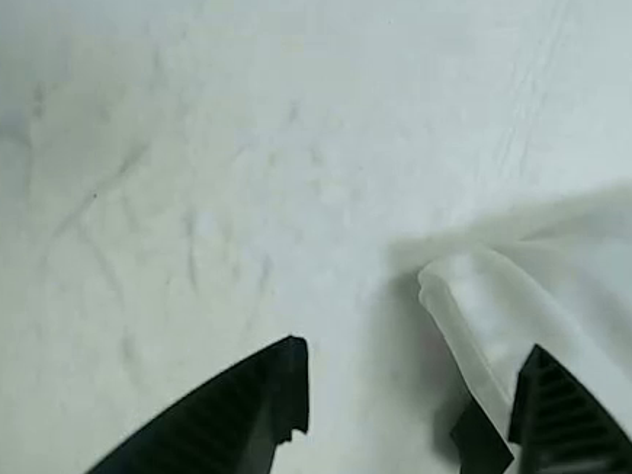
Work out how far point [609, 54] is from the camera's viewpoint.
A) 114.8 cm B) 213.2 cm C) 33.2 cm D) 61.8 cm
C)

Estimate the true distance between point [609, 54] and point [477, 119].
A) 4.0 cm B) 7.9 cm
B)

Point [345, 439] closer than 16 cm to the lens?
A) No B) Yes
A)

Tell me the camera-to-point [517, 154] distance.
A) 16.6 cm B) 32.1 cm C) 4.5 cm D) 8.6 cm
B)

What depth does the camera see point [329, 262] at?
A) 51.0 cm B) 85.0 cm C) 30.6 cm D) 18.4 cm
C)

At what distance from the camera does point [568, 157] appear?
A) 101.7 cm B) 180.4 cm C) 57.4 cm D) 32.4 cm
D)

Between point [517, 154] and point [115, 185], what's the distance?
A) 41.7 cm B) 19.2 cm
B)

